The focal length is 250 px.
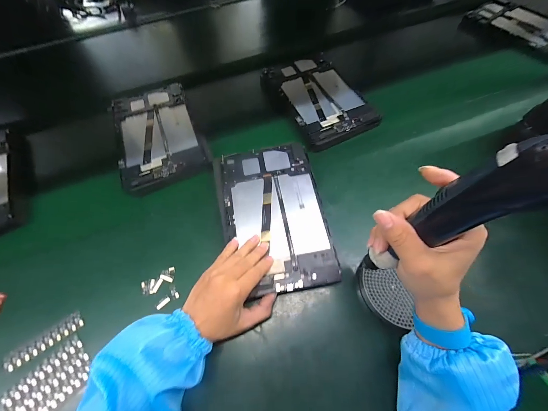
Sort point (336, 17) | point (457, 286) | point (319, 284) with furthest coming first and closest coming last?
point (336, 17) → point (319, 284) → point (457, 286)

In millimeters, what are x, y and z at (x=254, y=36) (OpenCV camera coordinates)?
(-81, -714, 1068)

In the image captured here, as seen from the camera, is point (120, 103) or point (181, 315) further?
point (120, 103)

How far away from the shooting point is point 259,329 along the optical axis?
1.121 feet

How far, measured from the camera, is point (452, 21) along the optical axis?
0.664m

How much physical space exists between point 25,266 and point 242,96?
0.565 meters

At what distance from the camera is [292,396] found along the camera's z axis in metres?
0.313

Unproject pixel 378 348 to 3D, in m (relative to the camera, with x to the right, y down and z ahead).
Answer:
(0.137, 0.187, 0.330)

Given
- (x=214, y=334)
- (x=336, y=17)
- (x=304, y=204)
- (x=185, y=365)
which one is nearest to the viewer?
(x=185, y=365)

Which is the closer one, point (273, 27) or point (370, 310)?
point (370, 310)

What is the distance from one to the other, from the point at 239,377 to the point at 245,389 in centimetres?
1.5

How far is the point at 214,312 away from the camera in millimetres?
293

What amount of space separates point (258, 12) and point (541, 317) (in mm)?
1216

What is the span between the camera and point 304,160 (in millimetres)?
432

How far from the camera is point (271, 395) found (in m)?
0.315

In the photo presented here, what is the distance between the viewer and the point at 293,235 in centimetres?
37.5

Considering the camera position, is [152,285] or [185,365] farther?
[152,285]

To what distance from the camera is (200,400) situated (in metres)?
0.308

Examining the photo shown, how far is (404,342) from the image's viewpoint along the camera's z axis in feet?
0.930

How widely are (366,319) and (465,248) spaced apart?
0.591 ft

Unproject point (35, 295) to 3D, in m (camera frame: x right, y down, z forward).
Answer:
(-0.419, 0.159, 0.444)

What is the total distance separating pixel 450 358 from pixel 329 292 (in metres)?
0.153

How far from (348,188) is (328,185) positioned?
3.4 cm
